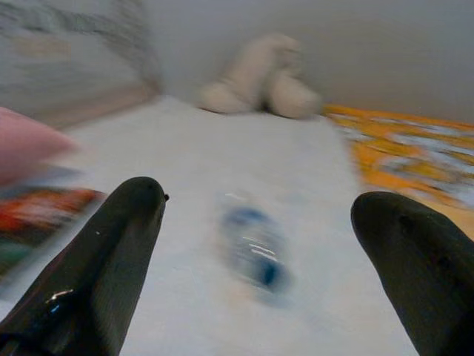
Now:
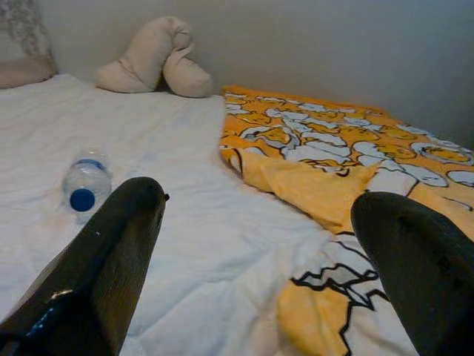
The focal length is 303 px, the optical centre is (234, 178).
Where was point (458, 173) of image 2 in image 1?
out of view
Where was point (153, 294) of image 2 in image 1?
out of view
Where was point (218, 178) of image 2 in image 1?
hidden
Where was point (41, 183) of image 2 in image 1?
[188, 234]
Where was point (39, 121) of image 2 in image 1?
[159, 148]
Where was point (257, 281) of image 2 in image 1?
out of view
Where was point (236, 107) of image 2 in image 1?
[354, 131]
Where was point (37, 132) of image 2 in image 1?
[161, 162]
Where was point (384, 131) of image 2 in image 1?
out of view
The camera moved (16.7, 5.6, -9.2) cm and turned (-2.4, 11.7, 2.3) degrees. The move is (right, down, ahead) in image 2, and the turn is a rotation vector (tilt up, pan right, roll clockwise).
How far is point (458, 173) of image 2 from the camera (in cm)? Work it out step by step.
In image 1: out of view, so can't triangulate
Depth by eye ≈ 72.8 cm
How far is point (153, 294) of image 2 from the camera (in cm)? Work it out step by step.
In image 1: out of view, so can't triangulate
Depth by eye ≈ 32.8 cm
